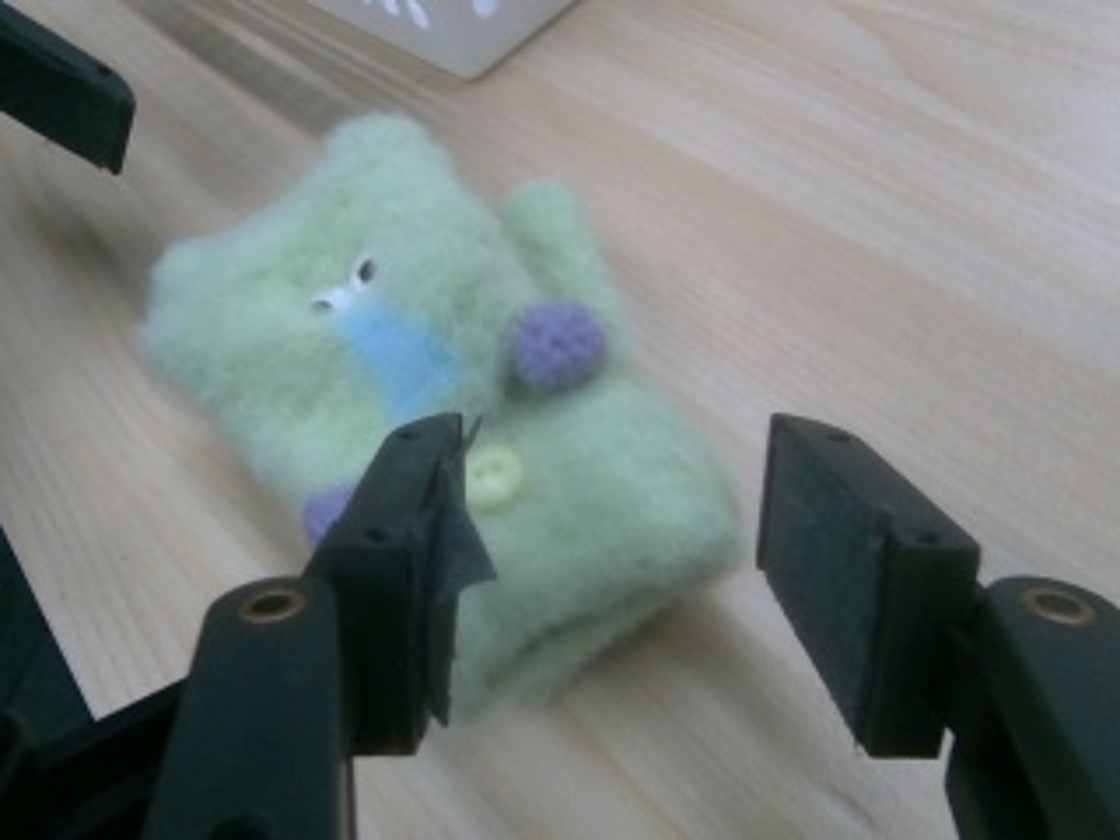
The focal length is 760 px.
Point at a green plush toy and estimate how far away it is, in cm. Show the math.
Position in the image: (390, 306)
Opposite edges: (298, 188), (618, 634)
Apparent size = sqrt((618 - 298)**2 + (634 - 188)**2) = 549 px
Physical size ~ 10.6 cm
Depth = focal length * physical size / apparent size = 760 * 10.6 / 549 = 14.7 cm
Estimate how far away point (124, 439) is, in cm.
19.4
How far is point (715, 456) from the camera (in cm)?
15.5
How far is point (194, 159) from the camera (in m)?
0.249
